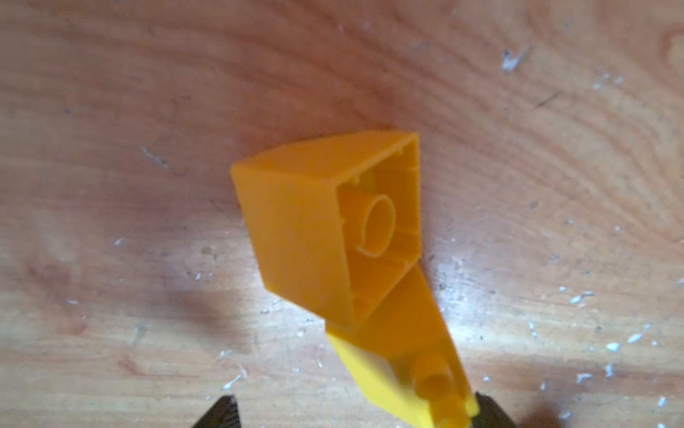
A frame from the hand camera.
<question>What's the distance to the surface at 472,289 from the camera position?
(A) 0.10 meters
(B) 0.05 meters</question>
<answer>(A)</answer>
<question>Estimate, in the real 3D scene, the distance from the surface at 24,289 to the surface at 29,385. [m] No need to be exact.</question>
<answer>0.04 meters</answer>
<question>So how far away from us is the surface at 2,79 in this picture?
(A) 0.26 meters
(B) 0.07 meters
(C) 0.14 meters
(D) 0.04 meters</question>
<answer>(B)</answer>
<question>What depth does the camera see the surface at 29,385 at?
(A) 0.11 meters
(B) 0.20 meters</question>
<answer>(A)</answer>
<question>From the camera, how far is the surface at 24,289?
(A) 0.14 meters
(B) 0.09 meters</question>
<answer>(B)</answer>
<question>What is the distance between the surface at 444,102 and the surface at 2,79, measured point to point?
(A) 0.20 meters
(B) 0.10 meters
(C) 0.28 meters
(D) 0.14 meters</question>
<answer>(B)</answer>
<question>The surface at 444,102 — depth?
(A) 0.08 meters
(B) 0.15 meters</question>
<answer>(A)</answer>
